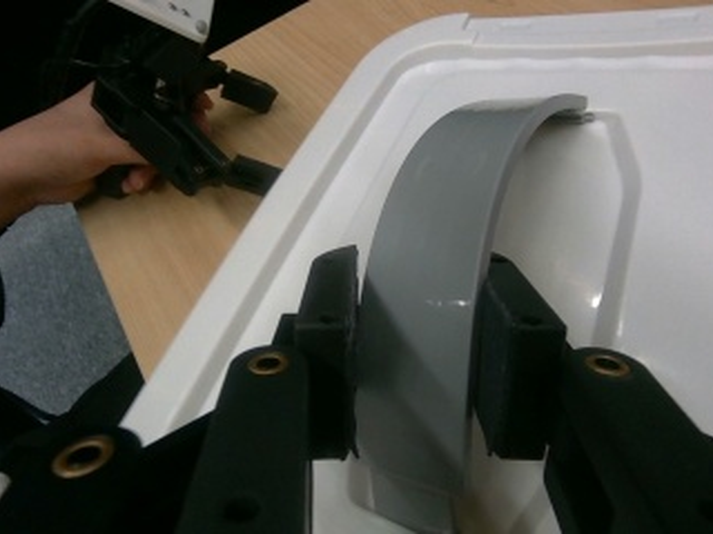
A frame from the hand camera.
Query: For the surface at x=268, y=254 and the surface at x=56, y=141, which is farther from the camera? Use a full sentence.
Result: Depth comparison of the surface at x=268, y=254 and the surface at x=56, y=141: the farther is the surface at x=56, y=141.
Query: Which is nearer to the camera, would you say: the surface at x=286, y=154 or the surface at x=183, y=292? Use a full sentence.
Result: Between the surface at x=286, y=154 and the surface at x=183, y=292, the one that comes first in depth is the surface at x=183, y=292.
Query: What's the distance from my viewpoint to the surface at x=375, y=145? A rough figure will do. Use a full sentence.
Result: From the lens, the surface at x=375, y=145 is about 21 centimetres away.
Query: What depth does the camera see the surface at x=59, y=130 at? A rough figure will do. Use a full sentence.
Result: Seen from the camera, the surface at x=59, y=130 lies at a depth of 31 centimetres.
Query: distance from camera to the surface at x=203, y=245? A rough figure will do. Use a full sentence.
Result: Measured from the camera, the surface at x=203, y=245 is 34 centimetres away.
